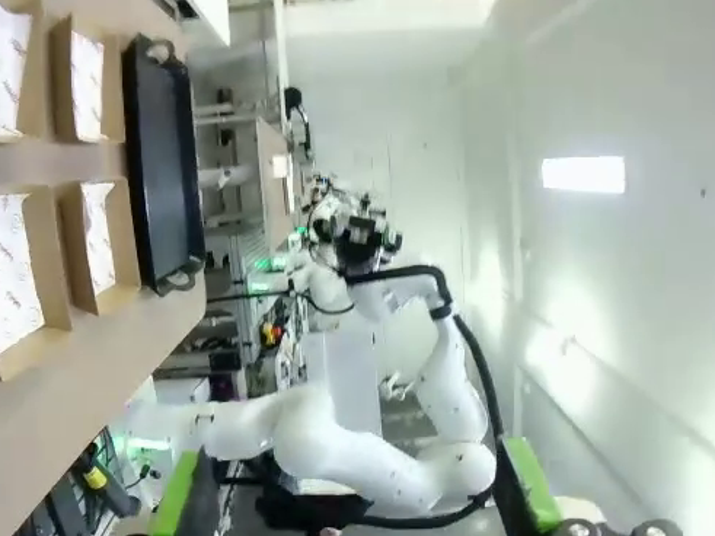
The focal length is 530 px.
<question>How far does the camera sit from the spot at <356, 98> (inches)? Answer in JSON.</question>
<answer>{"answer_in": 187}</answer>
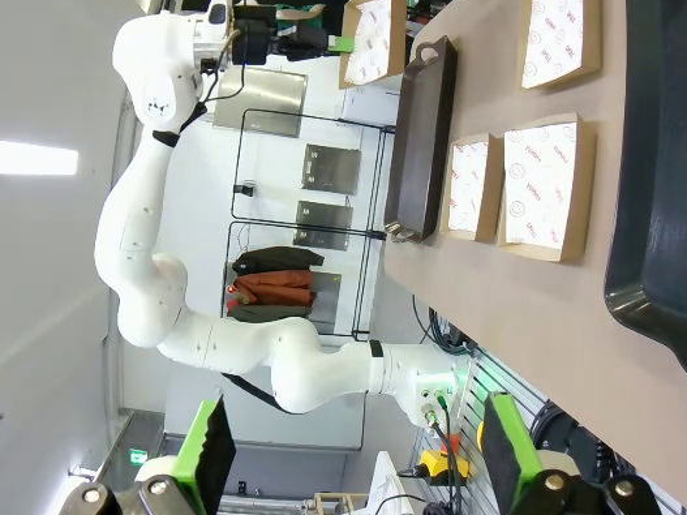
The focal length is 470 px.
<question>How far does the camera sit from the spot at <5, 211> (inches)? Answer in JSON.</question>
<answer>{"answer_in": 87}</answer>
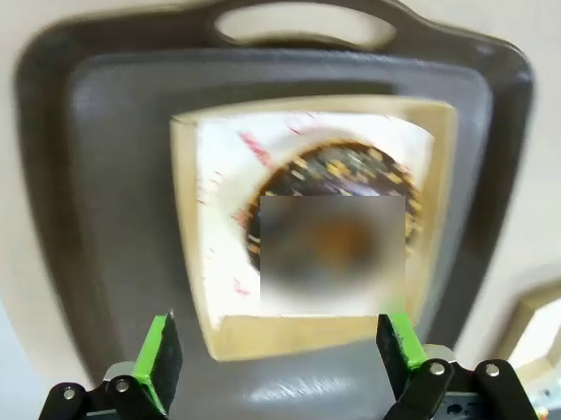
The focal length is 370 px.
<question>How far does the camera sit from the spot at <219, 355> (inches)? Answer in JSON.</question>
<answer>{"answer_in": 8}</answer>
